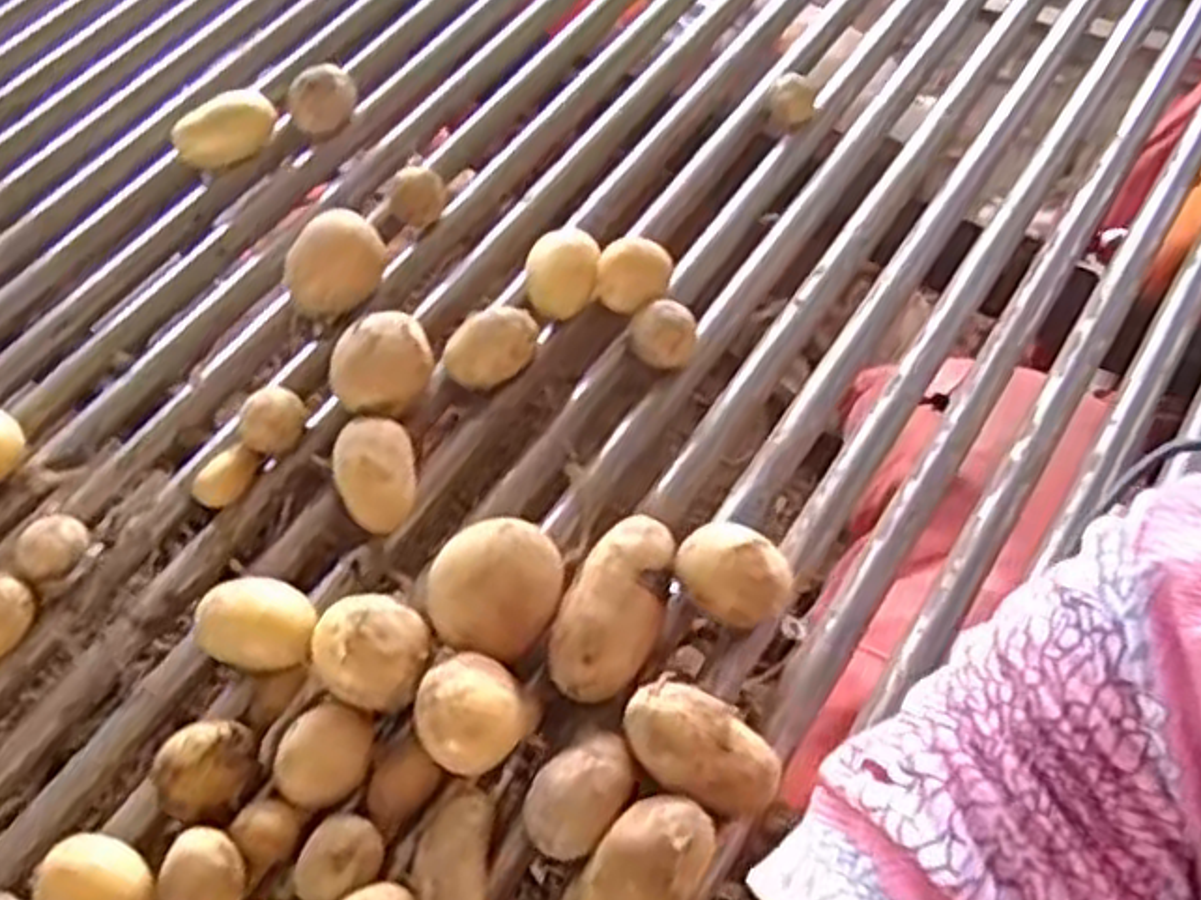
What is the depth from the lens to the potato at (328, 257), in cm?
57.3
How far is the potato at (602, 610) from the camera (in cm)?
45.9
